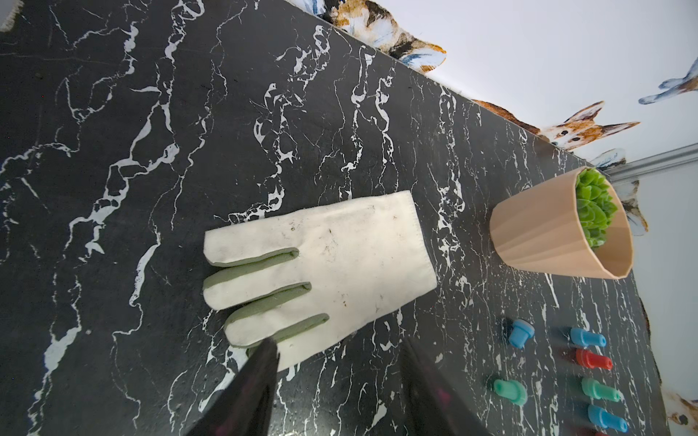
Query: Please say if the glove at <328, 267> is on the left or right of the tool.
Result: Left
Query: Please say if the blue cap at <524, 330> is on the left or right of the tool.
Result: Right
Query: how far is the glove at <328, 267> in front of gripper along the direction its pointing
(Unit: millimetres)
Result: Approximately 148 mm
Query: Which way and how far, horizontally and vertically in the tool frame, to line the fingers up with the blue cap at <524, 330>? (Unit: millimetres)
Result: Right 267 mm, down 215 mm
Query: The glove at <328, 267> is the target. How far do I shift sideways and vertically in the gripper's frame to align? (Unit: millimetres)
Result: Left 14 mm, down 80 mm
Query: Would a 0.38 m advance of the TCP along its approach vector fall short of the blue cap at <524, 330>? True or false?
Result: False
